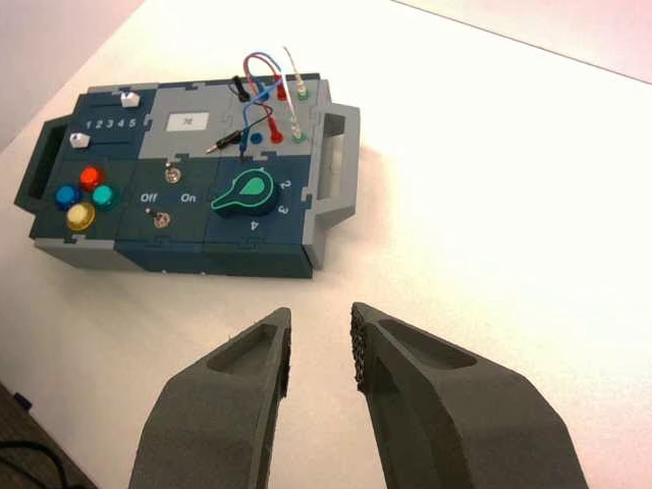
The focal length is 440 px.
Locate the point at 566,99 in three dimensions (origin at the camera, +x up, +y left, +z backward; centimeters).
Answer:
(17.3, -28.5, -53.1)

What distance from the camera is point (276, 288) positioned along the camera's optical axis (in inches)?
19.14

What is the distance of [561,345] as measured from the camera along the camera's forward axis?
0.428 meters

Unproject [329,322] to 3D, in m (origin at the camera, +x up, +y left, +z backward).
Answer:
(-0.083, -0.003, -0.464)

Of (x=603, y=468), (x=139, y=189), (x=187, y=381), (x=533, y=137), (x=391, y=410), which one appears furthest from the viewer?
(x=533, y=137)

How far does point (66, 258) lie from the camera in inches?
18.85

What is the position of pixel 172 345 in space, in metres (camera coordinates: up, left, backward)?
(-0.114, 0.173, -0.477)

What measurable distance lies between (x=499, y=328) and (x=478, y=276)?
0.056m

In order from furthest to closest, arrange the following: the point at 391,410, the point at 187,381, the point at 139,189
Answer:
the point at 139,189, the point at 391,410, the point at 187,381

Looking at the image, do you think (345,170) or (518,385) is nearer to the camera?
(518,385)

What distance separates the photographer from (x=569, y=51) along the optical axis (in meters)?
0.555

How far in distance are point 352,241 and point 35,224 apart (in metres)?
0.355

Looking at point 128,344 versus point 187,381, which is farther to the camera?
point 128,344

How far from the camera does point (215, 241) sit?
42.0 centimetres

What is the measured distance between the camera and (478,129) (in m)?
0.530

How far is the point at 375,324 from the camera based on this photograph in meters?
0.117

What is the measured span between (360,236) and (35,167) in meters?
0.393

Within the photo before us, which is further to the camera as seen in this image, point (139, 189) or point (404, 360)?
point (139, 189)

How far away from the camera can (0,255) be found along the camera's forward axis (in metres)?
0.553

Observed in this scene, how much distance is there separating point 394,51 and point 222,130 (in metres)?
0.278

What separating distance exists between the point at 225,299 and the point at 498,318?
290mm

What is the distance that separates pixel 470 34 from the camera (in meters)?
0.588

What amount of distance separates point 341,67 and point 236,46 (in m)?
0.170
